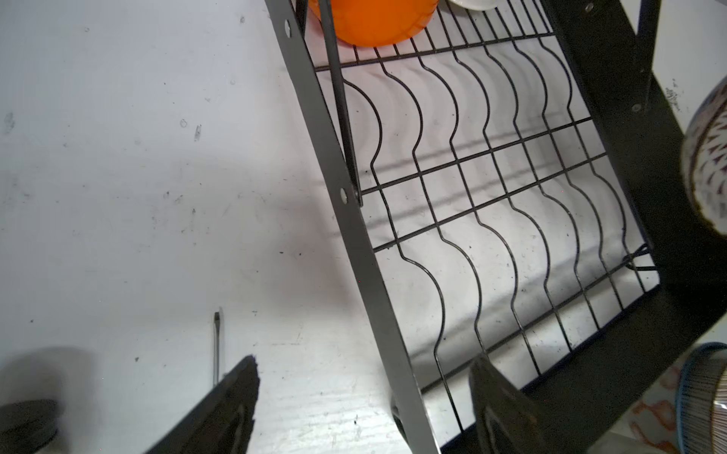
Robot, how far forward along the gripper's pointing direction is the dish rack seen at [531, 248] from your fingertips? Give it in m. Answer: Around 0.12m to go.
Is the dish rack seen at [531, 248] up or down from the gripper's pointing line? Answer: It's down in the gripper's frame.
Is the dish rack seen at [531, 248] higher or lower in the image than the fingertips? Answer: The dish rack seen at [531, 248] is higher in the image.
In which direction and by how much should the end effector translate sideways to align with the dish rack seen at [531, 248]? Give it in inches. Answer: It's 6in to the right.
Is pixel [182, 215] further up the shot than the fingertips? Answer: Yes.
